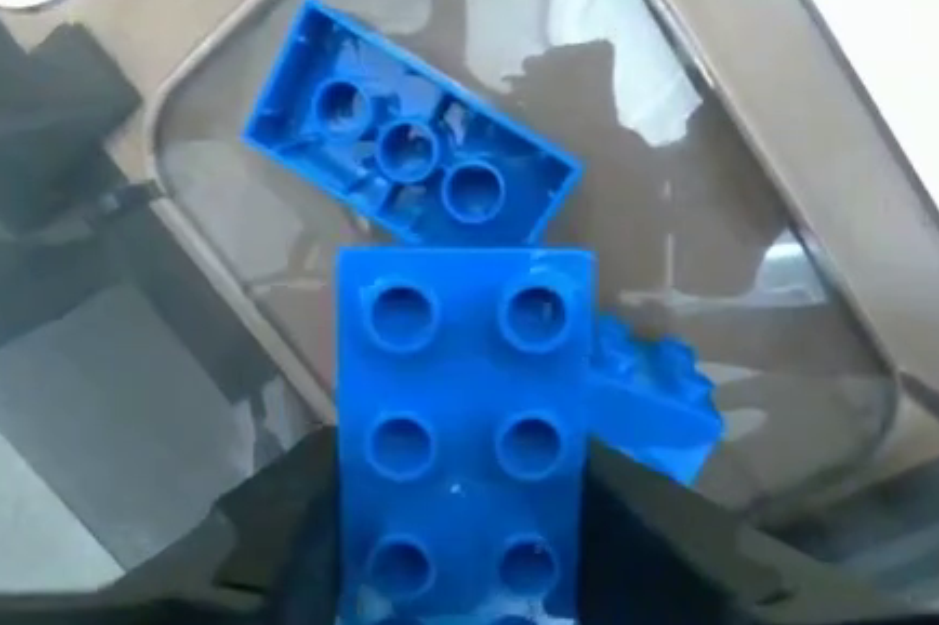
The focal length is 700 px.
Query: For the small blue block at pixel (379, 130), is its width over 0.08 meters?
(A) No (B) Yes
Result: A
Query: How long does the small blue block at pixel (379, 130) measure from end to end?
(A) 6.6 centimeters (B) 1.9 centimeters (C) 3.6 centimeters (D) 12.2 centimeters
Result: A
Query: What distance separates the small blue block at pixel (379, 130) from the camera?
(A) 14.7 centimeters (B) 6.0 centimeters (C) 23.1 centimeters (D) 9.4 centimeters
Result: A
